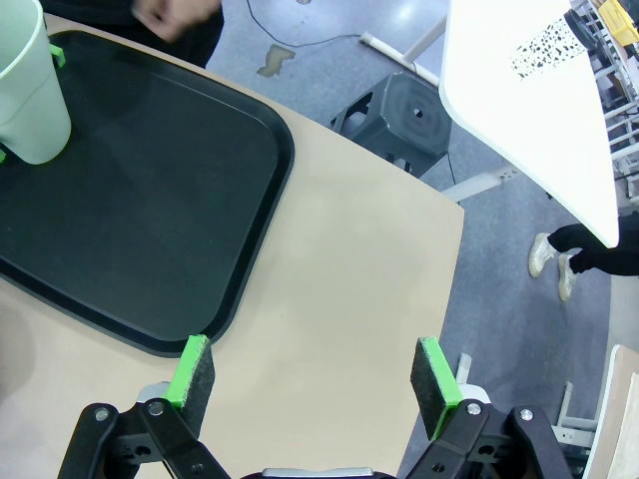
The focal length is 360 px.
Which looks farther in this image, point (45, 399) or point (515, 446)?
point (45, 399)

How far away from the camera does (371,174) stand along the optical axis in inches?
16.07

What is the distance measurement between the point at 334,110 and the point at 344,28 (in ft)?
1.661

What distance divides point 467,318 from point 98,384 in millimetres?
1515

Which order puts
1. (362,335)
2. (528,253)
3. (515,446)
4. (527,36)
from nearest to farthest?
1. (515,446)
2. (362,335)
3. (527,36)
4. (528,253)

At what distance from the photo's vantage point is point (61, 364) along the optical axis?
256 millimetres

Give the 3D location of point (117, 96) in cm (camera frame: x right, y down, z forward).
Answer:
(-21.1, -15.9, 30.9)

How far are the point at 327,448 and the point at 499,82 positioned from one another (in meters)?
0.641

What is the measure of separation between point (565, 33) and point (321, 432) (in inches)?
28.07

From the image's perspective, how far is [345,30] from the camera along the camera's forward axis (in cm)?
152.2

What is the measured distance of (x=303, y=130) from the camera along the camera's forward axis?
38.3 cm

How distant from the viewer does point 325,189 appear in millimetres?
382

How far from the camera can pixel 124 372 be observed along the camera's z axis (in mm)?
279

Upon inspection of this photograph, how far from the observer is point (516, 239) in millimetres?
1708

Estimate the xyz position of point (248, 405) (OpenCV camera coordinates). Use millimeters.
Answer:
(-68, 148, 315)

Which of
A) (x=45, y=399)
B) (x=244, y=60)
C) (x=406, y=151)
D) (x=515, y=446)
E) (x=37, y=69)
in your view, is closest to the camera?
(x=515, y=446)

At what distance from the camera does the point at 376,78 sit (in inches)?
60.31

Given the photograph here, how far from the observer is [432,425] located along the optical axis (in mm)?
103

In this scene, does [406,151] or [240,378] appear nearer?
[240,378]

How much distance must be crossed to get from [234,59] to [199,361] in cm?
145.8

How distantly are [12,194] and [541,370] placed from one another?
220.3 centimetres

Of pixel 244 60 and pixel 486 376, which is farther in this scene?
pixel 486 376

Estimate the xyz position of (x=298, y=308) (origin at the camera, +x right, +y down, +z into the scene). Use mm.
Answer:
(-22, 58, 350)
